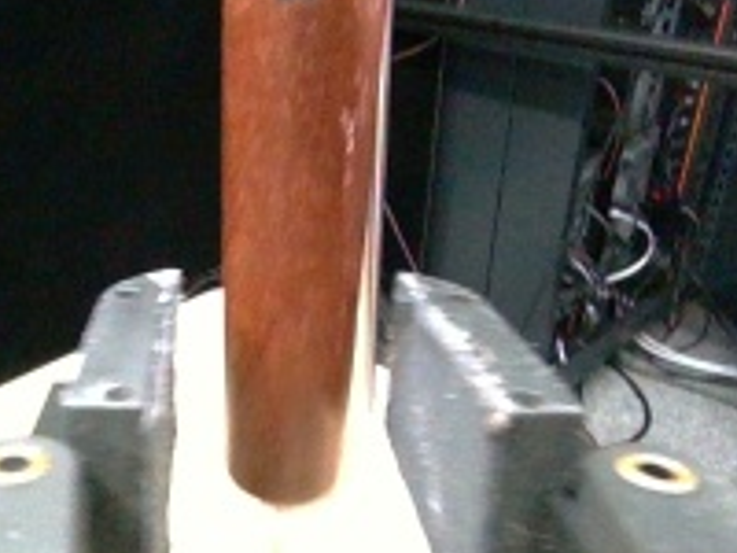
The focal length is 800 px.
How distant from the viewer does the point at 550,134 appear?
57.57 inches

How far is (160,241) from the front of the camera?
1.335 m

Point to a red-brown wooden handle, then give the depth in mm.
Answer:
(307,167), 90 mm

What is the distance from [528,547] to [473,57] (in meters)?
1.478

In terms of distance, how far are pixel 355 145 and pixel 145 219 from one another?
125.8 cm

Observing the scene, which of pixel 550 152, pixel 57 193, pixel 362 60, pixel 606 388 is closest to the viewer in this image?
pixel 362 60

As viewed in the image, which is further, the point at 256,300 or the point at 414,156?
the point at 414,156

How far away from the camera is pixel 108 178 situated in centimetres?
120.9

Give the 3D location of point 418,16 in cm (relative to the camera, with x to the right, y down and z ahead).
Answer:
(7.8, -43.9, 139.6)

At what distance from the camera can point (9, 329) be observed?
3.799 feet

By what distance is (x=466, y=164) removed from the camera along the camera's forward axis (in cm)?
158.1

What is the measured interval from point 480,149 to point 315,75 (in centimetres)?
149.3

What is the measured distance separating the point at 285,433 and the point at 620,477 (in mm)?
45

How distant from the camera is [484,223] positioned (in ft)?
5.281

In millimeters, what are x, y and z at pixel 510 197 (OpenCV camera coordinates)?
(250, -146, 1551)

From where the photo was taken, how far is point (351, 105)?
89 millimetres

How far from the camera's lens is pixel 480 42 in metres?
1.334
